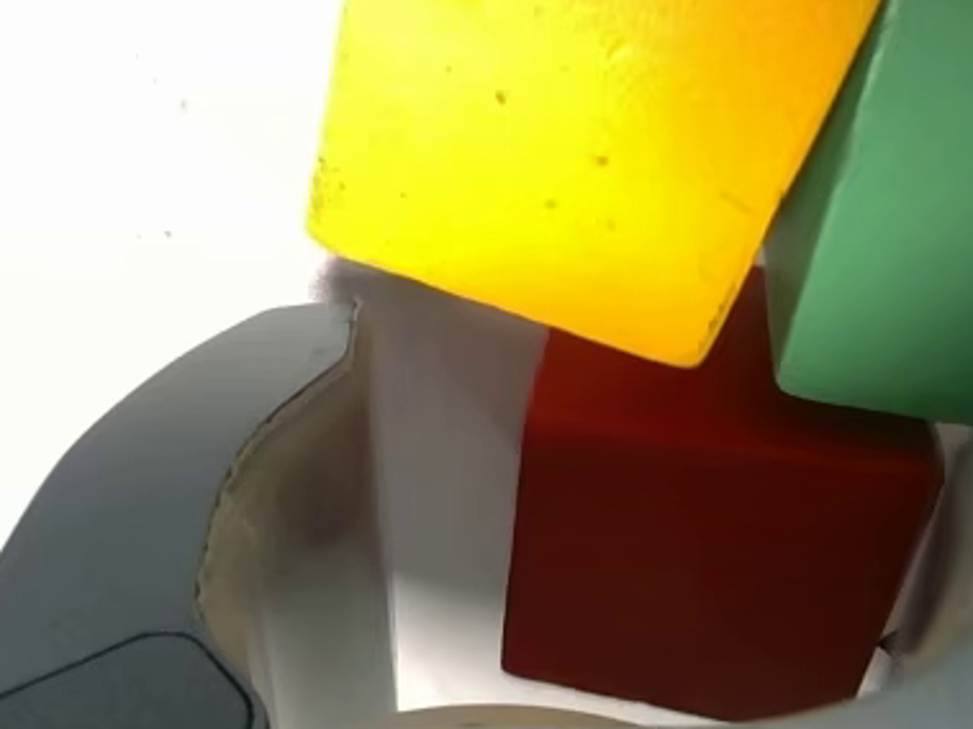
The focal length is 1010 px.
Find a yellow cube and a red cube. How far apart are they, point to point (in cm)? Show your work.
Yellow cube: at (612, 3), depth ≈ 7.9 cm
Red cube: at (720, 530), depth ≈ 10.1 cm
Difference in the image plane ≈ 4.7 cm
Depth difference = 10.1 − 7.9 = 2.2 cm
Distance = √(difference in the image plane² + depth difference²) = √(4.7² + 2.2²) = 5.2 cm
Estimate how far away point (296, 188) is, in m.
0.139
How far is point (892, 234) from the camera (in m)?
0.081
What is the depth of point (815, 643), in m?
0.105
